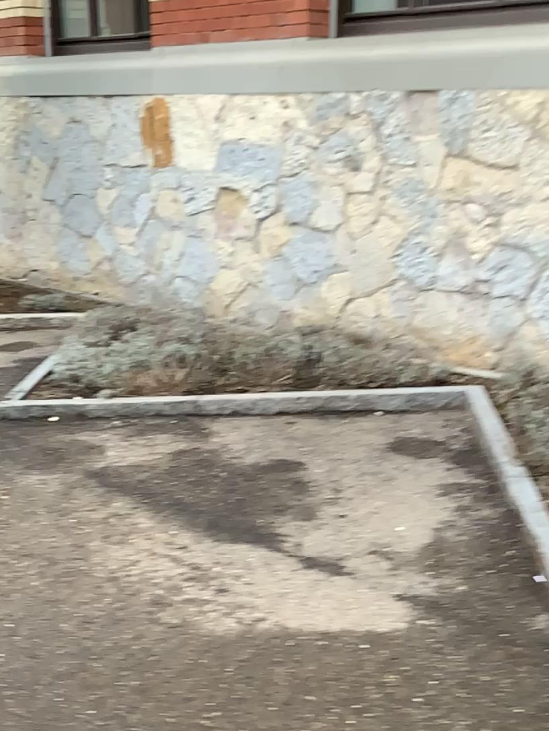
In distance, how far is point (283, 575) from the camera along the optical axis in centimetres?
333

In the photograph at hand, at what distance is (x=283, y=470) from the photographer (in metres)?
4.31

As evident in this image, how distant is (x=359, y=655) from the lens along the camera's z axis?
282cm

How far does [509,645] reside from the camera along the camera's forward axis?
2826 mm

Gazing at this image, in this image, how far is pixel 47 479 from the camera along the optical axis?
169 inches

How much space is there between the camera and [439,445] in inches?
177

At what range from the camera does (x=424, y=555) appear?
11.2 ft

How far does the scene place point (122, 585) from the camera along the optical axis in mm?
3302
